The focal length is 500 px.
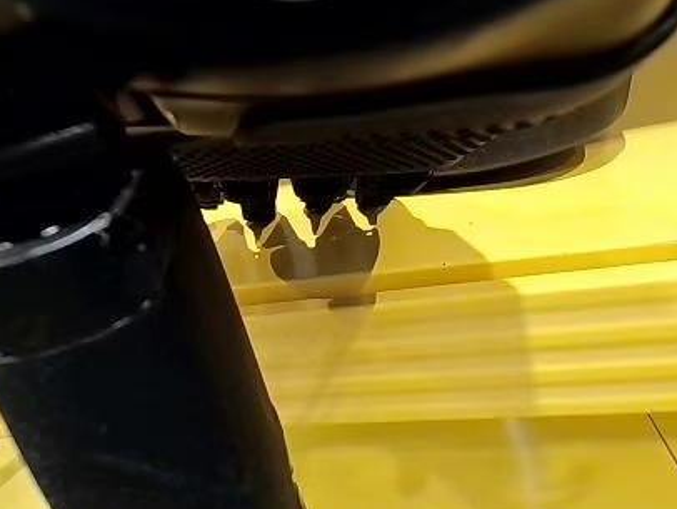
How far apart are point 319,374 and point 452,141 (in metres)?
0.10

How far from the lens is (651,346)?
0.454 ft

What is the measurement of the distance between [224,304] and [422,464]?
49.3cm

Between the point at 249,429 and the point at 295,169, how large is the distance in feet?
0.12

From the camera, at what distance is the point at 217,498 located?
60 millimetres

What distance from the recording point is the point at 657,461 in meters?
0.46

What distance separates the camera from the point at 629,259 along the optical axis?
5.62 inches

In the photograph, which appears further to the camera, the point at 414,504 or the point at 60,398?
the point at 414,504

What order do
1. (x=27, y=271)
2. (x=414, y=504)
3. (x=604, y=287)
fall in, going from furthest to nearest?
(x=414, y=504) > (x=604, y=287) > (x=27, y=271)

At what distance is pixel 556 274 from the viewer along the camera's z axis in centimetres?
14.1

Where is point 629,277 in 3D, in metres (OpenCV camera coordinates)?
(0.072, 0.006, 0.134)

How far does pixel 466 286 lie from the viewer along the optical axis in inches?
5.55

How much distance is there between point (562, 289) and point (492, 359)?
0.085ft

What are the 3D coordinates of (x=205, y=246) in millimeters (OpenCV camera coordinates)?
(-16, -1, 61)

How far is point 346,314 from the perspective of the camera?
5.62 inches

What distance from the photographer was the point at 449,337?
142 millimetres

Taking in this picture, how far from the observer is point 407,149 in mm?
72

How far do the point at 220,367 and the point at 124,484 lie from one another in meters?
0.02

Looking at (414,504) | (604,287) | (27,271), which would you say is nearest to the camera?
(27,271)

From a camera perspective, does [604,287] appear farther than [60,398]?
Yes

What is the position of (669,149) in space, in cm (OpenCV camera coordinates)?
(11.3, -3.5, 19.2)
